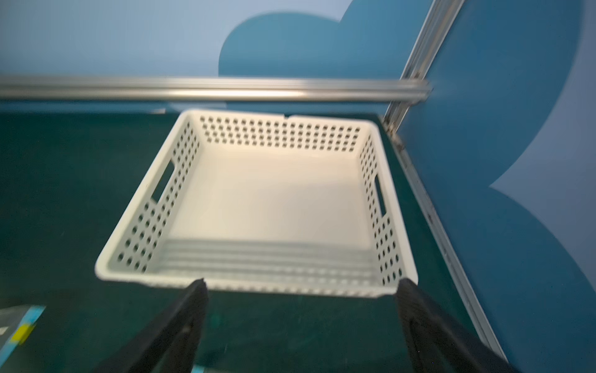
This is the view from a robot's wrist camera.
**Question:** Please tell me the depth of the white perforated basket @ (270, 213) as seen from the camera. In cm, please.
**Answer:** 34.7

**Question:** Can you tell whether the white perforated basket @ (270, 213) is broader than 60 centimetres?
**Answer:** Nope

